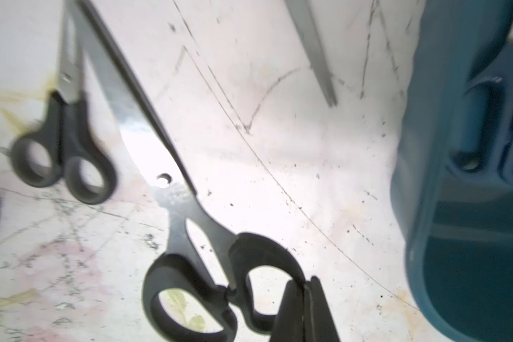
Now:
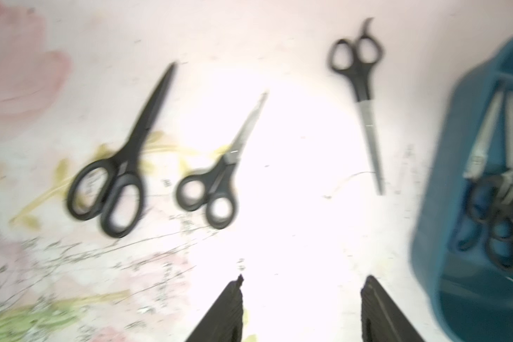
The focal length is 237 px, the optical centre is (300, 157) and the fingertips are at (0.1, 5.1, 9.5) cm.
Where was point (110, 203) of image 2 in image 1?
out of view
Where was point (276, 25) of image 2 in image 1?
out of view
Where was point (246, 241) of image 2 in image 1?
[147, 211]
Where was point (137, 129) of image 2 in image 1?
out of view
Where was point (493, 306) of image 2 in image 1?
out of view
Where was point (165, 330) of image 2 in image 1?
[95, 323]
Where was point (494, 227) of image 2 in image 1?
out of view
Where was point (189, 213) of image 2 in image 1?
[53, 188]
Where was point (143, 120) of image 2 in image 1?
out of view
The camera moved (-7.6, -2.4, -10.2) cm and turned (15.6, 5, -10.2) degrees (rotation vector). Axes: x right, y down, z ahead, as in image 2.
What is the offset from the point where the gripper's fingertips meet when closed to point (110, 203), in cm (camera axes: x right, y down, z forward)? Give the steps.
Match in image 1: out of view, so can't triangulate
Depth by eye ≈ 23.5 cm
Right of the camera ≈ -18.9 cm
Down from the camera ≈ 4.3 cm
Offset = (right, down, depth) - fingertips = (-18.9, 4.3, 23.5) - (0.1, 5.1, 9.5) = (-19.0, -0.8, 14.0) cm
Between the fingers? no
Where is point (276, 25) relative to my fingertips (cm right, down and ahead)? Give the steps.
Match in image 1: out of view, so can't triangulate
Depth by eye ≈ 23.7 cm
Right of the camera ≈ -2.4 cm
Down from the camera ≈ -12.3 cm
Offset = (right, down, depth) - fingertips = (-2.4, -12.3, 23.7) - (0.1, 5.1, 9.5) = (-2.5, -17.4, 14.2) cm
Between the fingers? no
